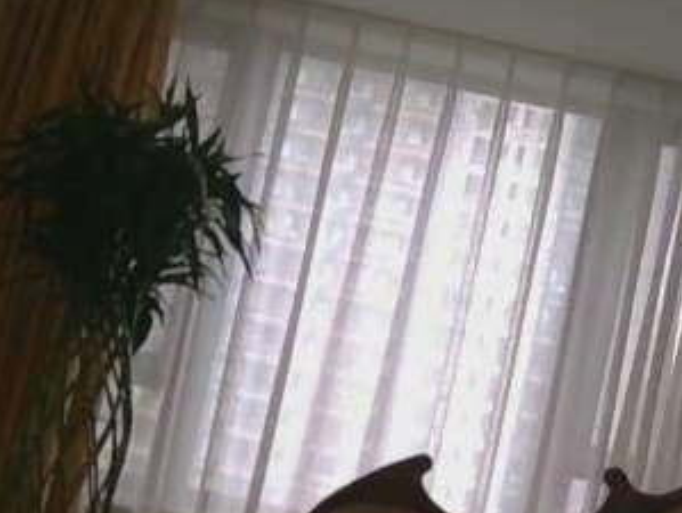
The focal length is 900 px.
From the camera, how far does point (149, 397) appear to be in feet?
10.549

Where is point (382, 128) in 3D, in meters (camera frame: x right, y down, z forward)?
(0.152, -0.450, 3.295)

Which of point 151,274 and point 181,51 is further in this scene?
point 181,51

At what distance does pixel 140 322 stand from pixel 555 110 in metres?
1.633

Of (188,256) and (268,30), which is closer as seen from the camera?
(188,256)

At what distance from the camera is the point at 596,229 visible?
3.182m

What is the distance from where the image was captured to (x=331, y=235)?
3254mm

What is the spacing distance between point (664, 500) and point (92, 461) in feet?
5.279

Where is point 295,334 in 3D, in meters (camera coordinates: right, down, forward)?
(-0.158, 0.277, 3.204)

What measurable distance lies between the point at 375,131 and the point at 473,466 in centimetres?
124.4

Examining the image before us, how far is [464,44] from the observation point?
130.48 inches

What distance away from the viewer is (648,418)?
10.065ft

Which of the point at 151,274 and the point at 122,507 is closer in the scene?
the point at 151,274

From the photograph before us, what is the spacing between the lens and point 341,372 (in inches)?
125.05

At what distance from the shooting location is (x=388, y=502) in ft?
8.193

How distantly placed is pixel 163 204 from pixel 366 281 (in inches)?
37.85

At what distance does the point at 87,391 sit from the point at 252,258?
0.837 m

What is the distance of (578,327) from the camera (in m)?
3.134

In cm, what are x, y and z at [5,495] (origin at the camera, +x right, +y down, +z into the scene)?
(-90.1, 64.8, 245.7)

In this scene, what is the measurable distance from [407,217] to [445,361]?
53.0 cm

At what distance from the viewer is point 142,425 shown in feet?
10.558
